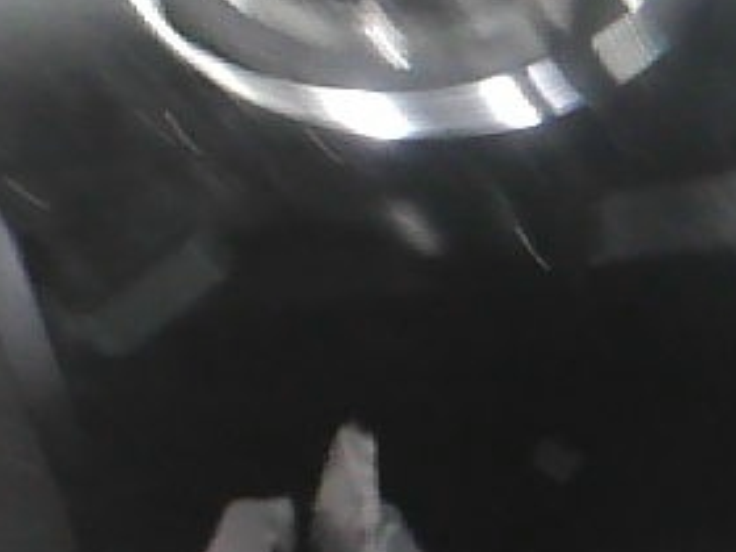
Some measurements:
### How far back from the lens is pixel (506, 406)? In centimetres, please. No need to be exact.
Estimated at 30 cm.

### Which lies at the greater depth: pixel (690, 235) or pixel (193, 495)?
The farther one is pixel (690, 235).

### Camera-to-pixel (245, 85) range? In centimetres, please. No need to be exact.
Close to 36 cm.

